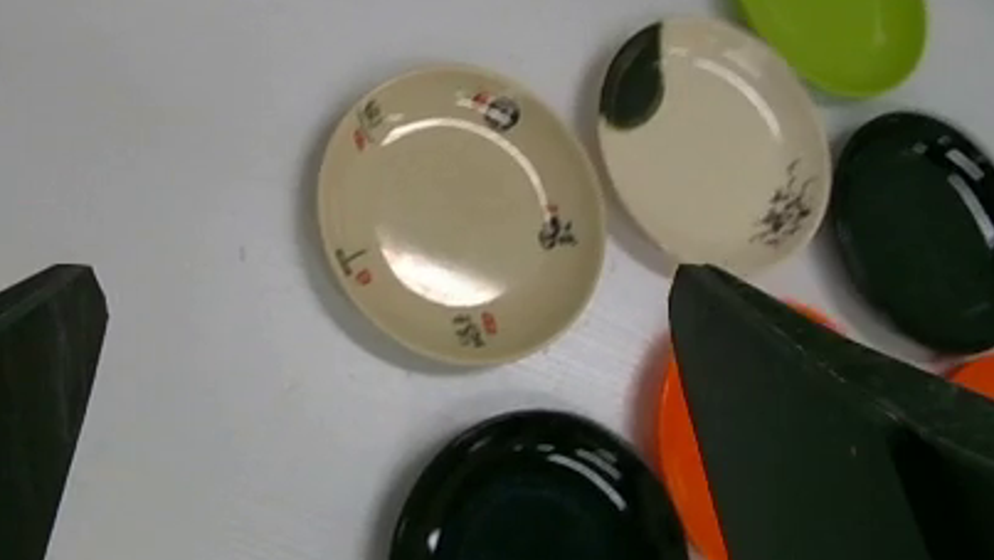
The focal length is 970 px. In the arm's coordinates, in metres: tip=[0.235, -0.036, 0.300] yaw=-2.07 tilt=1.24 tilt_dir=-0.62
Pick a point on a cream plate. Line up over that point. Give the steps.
Cream plate: pixel (711, 129)
Where the gripper would land: (186, 431)
Error right in the picture ≈ 0.283 m
Error up in the picture ≈ 0.171 m
Picture right, in the arm's axes = (cos(yaw), sin(yaw)) = (cos(-2.07), sin(-2.07)) = (-0.479, -0.878)
Picture up, in the arm's axes = (-sin(yaw), cos(yaw)) = (0.878, -0.479)
Move = error right × picture right + error up × picture up = 0.283 × (-0.479, -0.878) + 0.171 × (0.878, -0.479) = (0.015, -0.330) m
Goal = tip + move = (0.235, -0.036) + (0.015, -0.330) = (0.250, -0.366) m
Distance to move = √(0.015² + (-0.330)²) = 0.330 m
Lined up already (within 0.02 m)? 0.330 ≥ 0.02, so no
